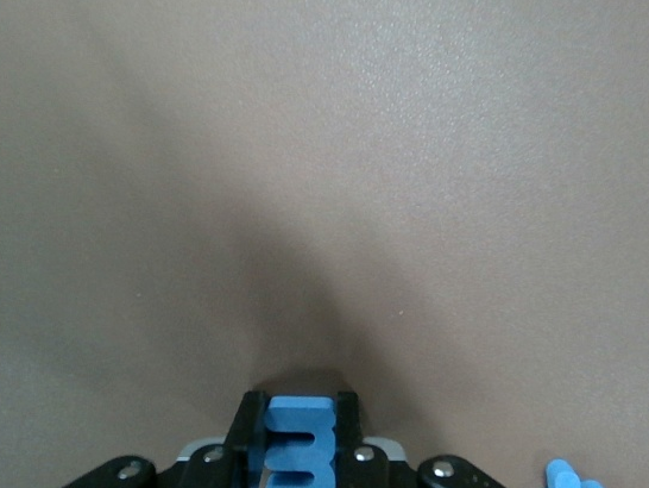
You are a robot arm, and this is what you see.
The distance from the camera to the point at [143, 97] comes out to 146 mm.
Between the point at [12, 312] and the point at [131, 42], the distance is 98 mm.
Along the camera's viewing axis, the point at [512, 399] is 153 mm out.
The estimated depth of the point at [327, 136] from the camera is 146 mm.
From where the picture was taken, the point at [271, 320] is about 153 mm away.
